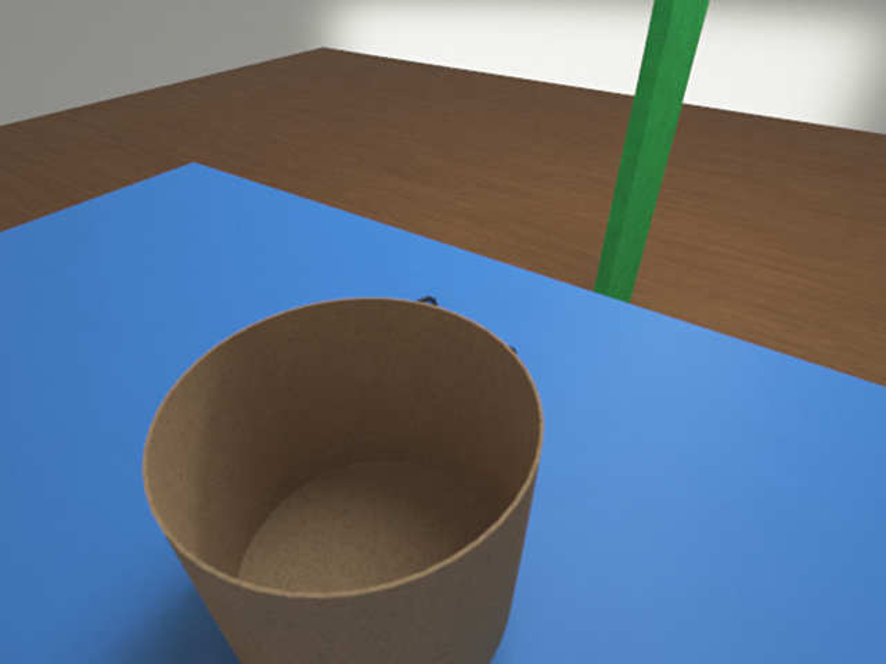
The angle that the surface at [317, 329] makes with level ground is 90°.
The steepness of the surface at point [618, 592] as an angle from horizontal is 0°.
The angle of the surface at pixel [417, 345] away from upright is 0°.
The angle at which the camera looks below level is 38°.
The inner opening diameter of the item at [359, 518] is 8.3 inches.
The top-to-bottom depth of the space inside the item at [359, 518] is 7.0 inches.
